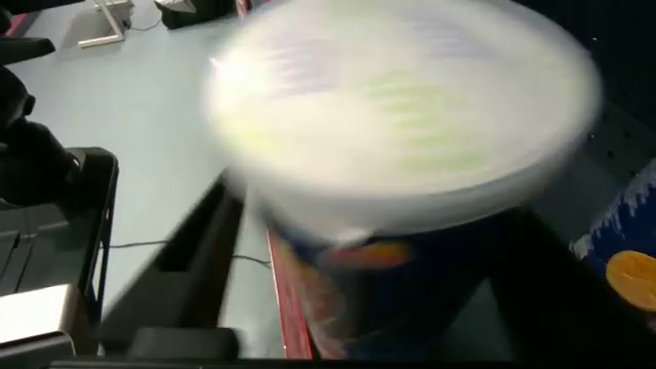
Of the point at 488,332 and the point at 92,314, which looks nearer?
the point at 488,332

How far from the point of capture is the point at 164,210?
1410 mm

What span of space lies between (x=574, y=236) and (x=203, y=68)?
211.0 cm

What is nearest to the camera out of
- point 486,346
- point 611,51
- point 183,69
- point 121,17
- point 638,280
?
point 638,280

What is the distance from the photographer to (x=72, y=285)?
1.137ft

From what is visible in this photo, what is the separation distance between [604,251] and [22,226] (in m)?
0.544

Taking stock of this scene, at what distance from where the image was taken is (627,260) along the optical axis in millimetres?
161

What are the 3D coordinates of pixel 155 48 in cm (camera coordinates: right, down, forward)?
(-113.0, -90.3, 221.9)

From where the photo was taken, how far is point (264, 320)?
46.20 inches

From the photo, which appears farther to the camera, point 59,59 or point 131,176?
point 59,59

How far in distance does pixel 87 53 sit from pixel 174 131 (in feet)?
4.106

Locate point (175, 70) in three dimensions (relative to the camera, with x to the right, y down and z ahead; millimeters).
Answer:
(-905, -691, 2023)

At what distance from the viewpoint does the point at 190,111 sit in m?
1.769

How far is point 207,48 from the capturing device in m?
2.141

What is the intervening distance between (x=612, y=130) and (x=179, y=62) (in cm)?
223.6

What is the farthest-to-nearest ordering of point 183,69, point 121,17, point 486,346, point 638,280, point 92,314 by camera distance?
point 121,17 → point 183,69 → point 92,314 → point 486,346 → point 638,280

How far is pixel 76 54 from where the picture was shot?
2318mm

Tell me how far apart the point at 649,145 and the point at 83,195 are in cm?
59.7

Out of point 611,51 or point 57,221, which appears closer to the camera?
point 611,51

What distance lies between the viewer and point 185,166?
5.050 feet

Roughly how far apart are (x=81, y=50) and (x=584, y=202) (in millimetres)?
2979

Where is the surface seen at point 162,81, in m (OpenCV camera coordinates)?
(-0.961, -0.608, 1.973)

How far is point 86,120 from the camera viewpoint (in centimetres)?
183.6
